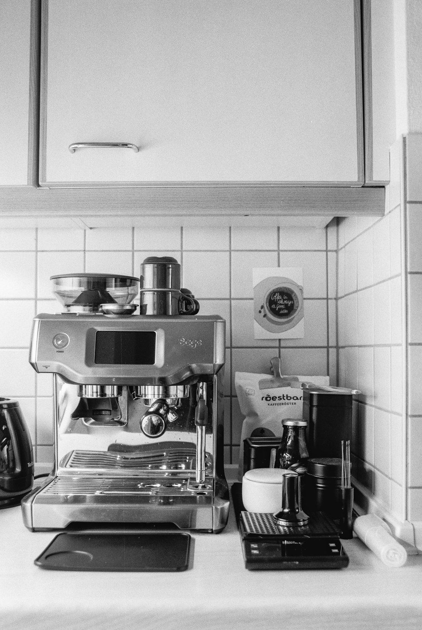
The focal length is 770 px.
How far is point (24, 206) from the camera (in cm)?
131.6
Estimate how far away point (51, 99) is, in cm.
130.0
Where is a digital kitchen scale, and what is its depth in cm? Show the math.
Pixel: (286, 541)
Opposite edges: (237, 526), (348, 559)
Size in the image = √((348 − 237)² + (559 − 526)²) = 116 px
True size ≈ 17.1 cm
Distance from the camera = focal length × true size / size in the image = 770 × 17.1 / 116 = 113.5 cm
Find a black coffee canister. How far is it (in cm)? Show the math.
Pixel: (327, 420)
Opposite edges: (325, 457), (329, 388)
Size in the image = √((329 − 325)² + (457 − 388)²) = 69 px
True size ≈ 12.3 cm
Distance from the camera = focal length × true size / size in the image = 770 × 12.3 / 69 = 137.3 cm
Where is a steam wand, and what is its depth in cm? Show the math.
Pixel: (201, 431)
Opposite edges: (201, 482), (202, 383)
Size in the image = √((202 − 201)² + (482 − 383)²) = 99 px
True size ≈ 16.4 cm
Distance from the camera = focal length × true size / size in the image = 770 × 16.4 / 99 = 127.6 cm
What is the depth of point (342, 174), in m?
1.29
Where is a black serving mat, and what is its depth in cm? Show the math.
Pixel: (116, 552)
Opposite edges: (38, 555), (188, 550)
Size in the image = √((188 − 38)² + (555 − 550)²) = 150 px
True size ≈ 22.4 cm
Distance from the camera = focal length × true size / size in the image = 770 × 22.4 / 150 = 115.0 cm
